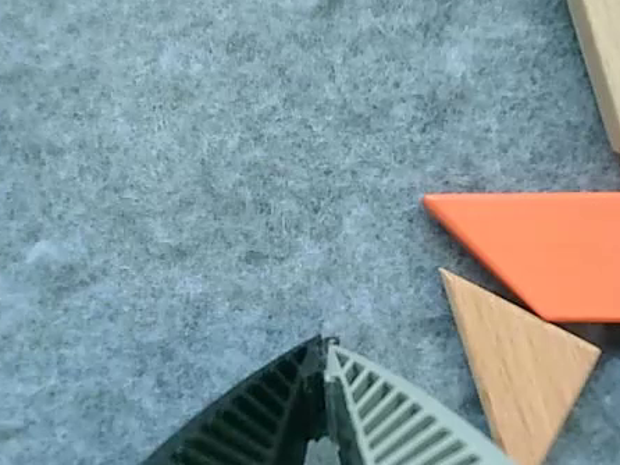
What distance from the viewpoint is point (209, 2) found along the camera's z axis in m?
0.148

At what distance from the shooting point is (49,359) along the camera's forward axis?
0.145 m

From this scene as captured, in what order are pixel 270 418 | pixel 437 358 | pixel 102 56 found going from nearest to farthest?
pixel 270 418, pixel 437 358, pixel 102 56

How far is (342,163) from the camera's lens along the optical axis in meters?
0.137

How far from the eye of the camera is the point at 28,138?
15.2cm

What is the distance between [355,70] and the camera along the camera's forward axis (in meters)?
0.139

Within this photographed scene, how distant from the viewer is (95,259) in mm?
145

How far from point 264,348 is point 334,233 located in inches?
1.15

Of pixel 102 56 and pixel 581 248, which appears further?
pixel 102 56

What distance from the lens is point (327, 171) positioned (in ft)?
0.452

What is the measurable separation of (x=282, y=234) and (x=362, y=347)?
0.098 feet

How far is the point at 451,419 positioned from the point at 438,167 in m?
0.057

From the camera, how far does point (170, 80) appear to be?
147 mm

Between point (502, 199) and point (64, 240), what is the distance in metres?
0.097

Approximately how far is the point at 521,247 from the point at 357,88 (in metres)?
0.050

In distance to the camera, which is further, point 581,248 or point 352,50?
point 352,50

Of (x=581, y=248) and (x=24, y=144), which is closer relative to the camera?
(x=581, y=248)

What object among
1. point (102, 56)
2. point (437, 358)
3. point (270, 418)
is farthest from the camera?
point (102, 56)

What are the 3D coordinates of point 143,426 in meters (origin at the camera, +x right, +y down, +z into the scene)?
(-0.036, 0.042, 0.139)

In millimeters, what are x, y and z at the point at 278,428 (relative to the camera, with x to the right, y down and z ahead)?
(-5, 32, 101)

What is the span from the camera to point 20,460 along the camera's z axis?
14.3 cm

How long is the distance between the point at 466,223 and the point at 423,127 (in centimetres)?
2.5

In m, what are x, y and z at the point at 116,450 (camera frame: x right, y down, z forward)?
(-0.042, 0.048, 0.139)
